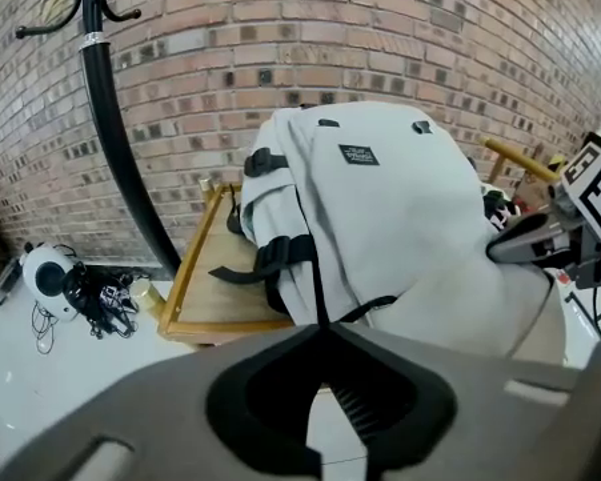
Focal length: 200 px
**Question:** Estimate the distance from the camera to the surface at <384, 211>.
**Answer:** Roughly 0.177 m from the viewpoint.

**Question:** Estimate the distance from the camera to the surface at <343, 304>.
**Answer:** Roughly 0.150 m from the viewpoint.

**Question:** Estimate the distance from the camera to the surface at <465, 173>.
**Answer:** Roughly 0.227 m from the viewpoint.

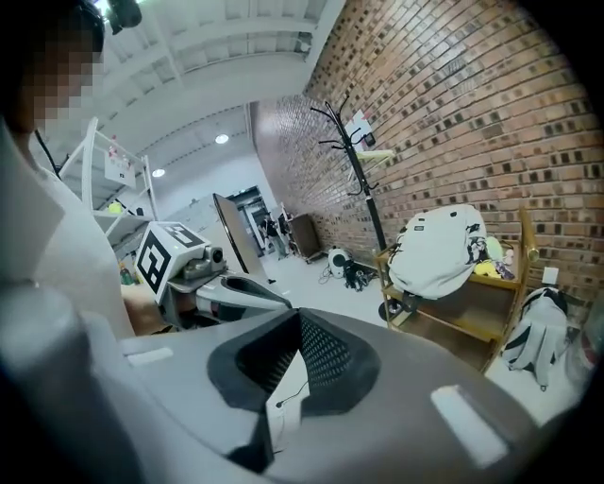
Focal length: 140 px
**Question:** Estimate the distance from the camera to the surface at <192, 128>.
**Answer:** Roughly 3.534 m from the viewpoint.

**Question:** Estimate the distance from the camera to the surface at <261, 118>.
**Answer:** Roughly 3.229 m from the viewpoint.

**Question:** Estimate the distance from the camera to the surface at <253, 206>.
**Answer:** Roughly 5.891 m from the viewpoint.

